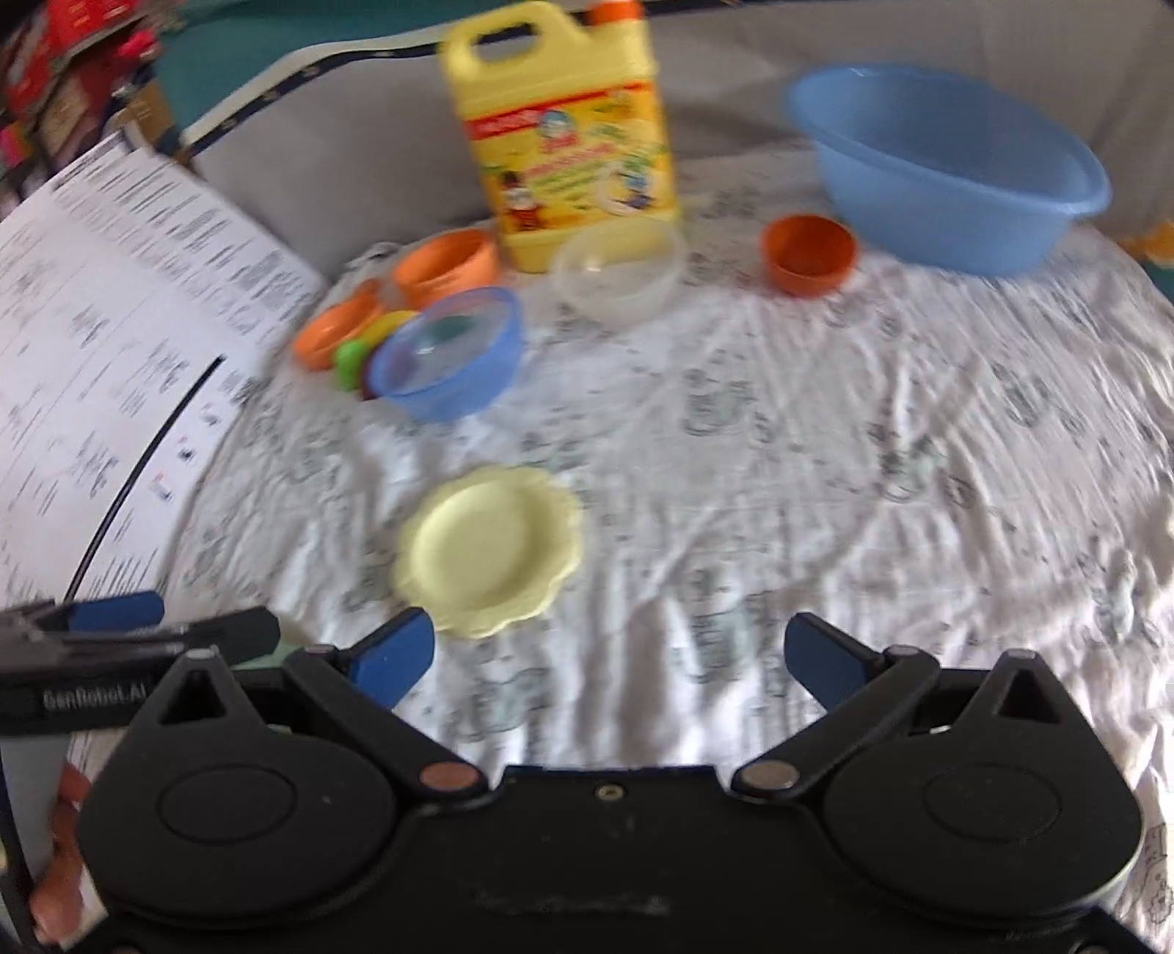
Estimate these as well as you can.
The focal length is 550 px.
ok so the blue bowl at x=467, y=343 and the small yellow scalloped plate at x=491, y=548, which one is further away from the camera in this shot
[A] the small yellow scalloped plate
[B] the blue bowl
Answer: B
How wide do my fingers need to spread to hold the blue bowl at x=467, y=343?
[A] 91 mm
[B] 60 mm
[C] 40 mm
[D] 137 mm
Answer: A
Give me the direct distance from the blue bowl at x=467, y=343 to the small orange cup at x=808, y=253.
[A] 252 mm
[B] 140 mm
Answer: A
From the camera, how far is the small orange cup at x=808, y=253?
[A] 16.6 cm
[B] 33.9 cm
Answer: B
